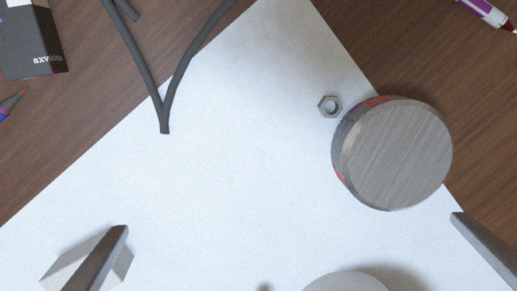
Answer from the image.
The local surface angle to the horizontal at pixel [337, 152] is 90°.
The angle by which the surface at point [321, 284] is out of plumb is 7°.
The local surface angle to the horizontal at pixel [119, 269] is 89°.
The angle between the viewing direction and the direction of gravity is 15°.
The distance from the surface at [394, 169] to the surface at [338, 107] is 2.4 inches.
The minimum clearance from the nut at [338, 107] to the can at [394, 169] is 0.2 inches.
